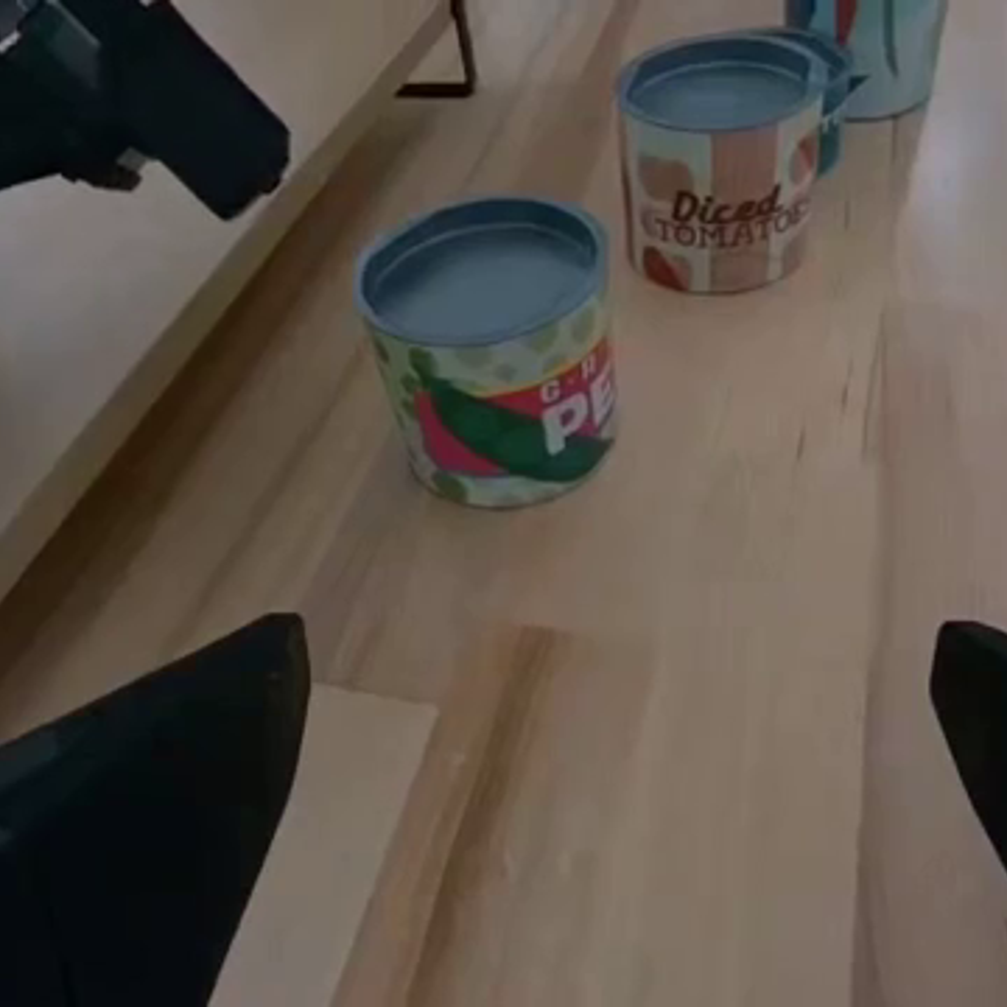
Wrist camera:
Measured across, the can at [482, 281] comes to 5.8 cm.
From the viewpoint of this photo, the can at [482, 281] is 23.4 cm away.
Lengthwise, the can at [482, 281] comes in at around 8.4 cm.
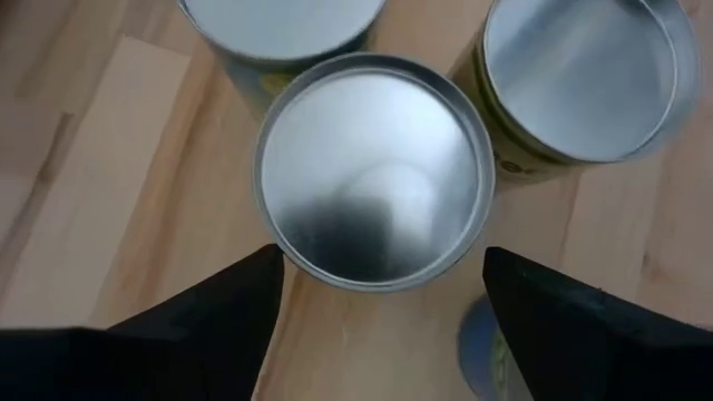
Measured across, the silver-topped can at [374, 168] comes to 6.8 cm.
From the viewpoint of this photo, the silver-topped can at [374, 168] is 10.2 cm away.
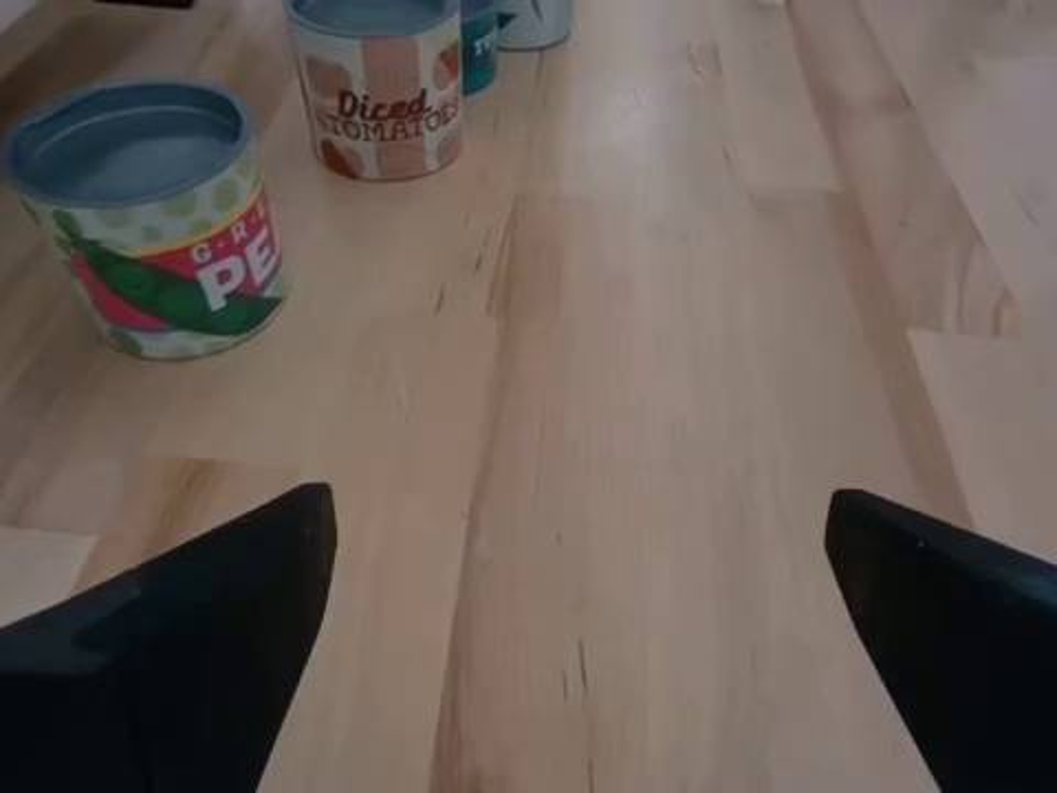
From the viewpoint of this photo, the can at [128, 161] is 20.5 cm away.
